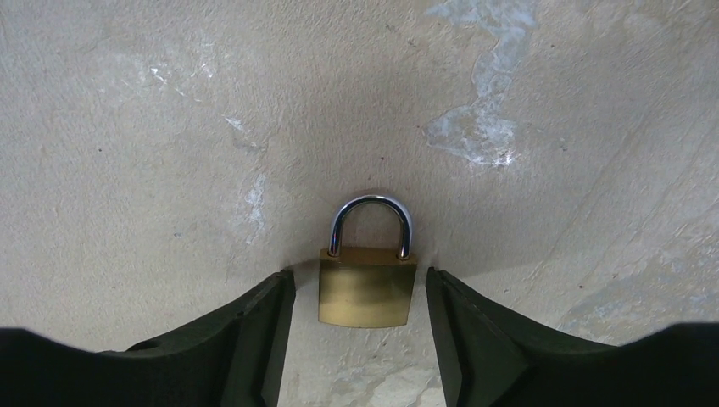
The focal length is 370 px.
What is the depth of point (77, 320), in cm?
16.2
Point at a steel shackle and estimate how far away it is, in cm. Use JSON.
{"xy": [387, 201], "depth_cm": 13.5}
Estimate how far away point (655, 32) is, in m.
0.111
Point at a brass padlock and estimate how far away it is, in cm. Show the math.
Position in the image: (365, 273)
Edges: (320, 259), (416, 262)
Apparent size = sqrt((416 - 320)**2 + (262 - 259)**2) = 96 px
Physical size ~ 3.7 cm
Depth = focal length * physical size / apparent size = 370 * 3.7 / 96 = 14.3 cm
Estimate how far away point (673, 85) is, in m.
0.118
